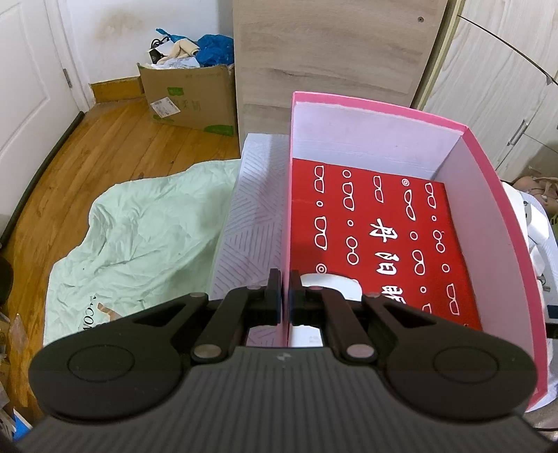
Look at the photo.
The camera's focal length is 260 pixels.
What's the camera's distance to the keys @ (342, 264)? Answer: Keys not visible.
Does this frame include the green sheet? Answer: Yes.
Find a cardboard carton. Give the pixel, then the depth in cm. Answer: (188, 94), 71.3 centimeters
